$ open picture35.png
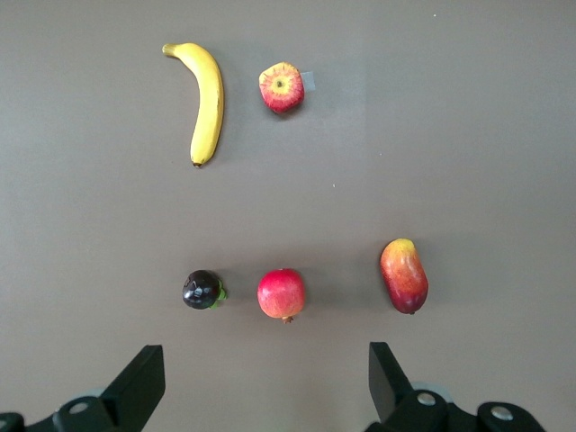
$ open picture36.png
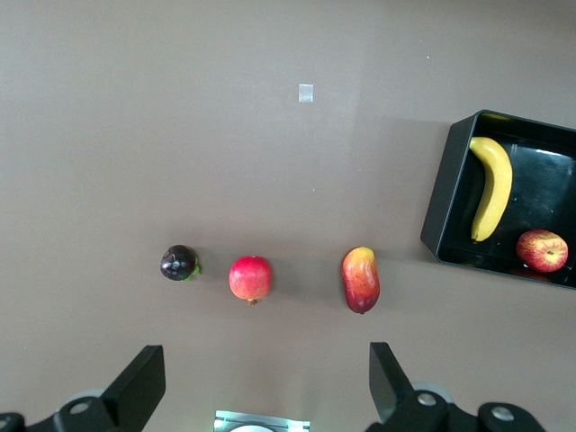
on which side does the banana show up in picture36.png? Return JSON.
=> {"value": "right"}
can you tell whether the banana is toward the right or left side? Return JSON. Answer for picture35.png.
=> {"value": "left"}
